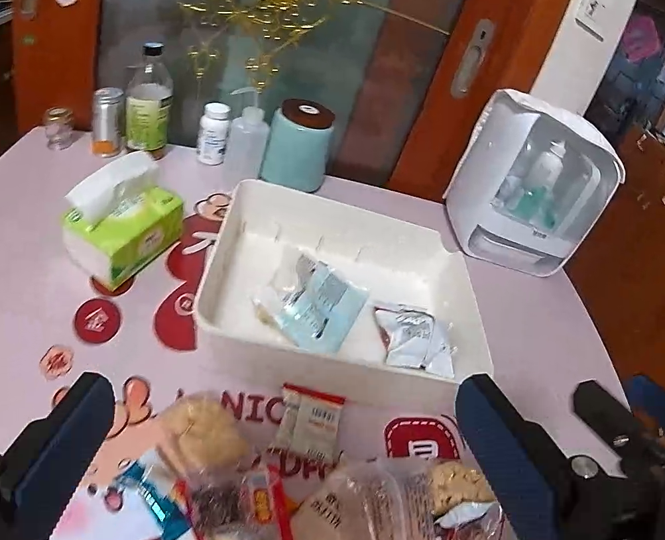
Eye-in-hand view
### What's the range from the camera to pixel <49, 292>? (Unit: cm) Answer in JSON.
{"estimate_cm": 39.0}

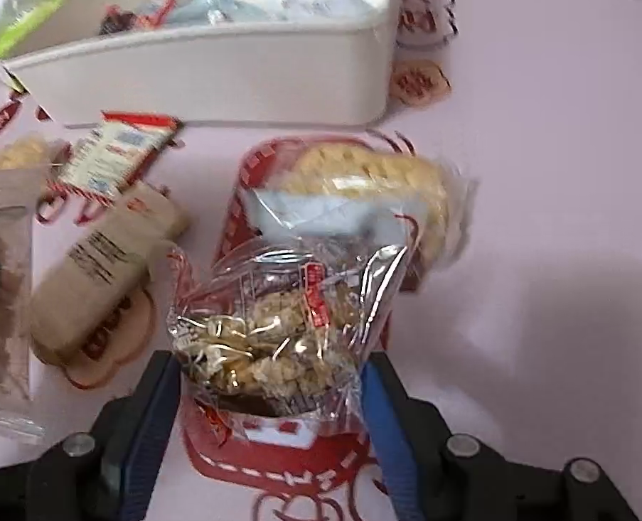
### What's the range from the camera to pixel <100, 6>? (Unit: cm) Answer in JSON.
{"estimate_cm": 35.8}

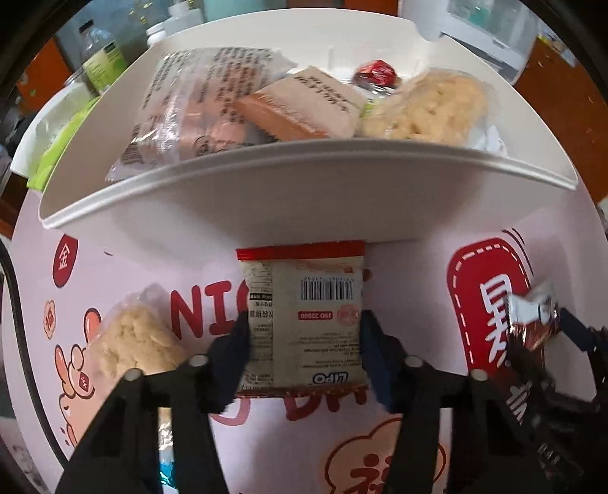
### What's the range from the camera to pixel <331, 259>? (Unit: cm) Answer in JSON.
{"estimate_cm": 12.2}

